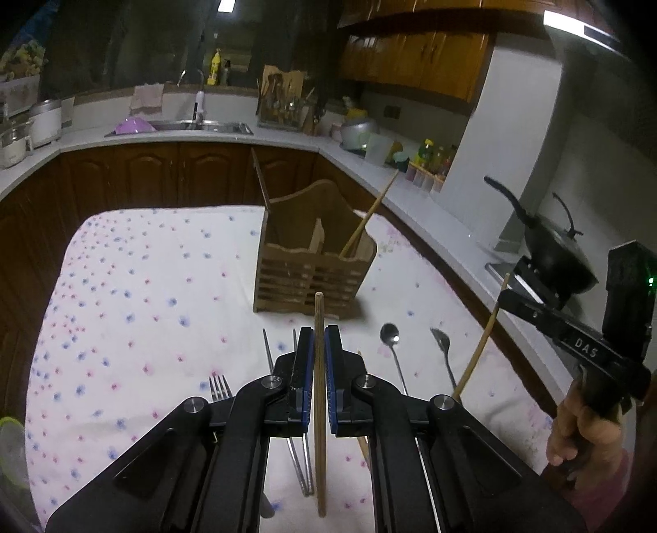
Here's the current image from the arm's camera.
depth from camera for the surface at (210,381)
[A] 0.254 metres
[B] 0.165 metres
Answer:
[A] 0.254 metres
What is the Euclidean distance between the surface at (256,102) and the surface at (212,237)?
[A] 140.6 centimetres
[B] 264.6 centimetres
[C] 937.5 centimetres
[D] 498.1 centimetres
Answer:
[A] 140.6 centimetres
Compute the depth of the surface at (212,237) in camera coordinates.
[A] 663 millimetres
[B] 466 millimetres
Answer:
[B] 466 millimetres
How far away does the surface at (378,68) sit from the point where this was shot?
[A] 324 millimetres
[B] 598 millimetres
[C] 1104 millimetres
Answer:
[C] 1104 millimetres
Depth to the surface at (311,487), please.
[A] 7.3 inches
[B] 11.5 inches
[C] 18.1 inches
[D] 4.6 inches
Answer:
[A] 7.3 inches
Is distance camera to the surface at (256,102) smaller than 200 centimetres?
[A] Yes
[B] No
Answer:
[A] Yes
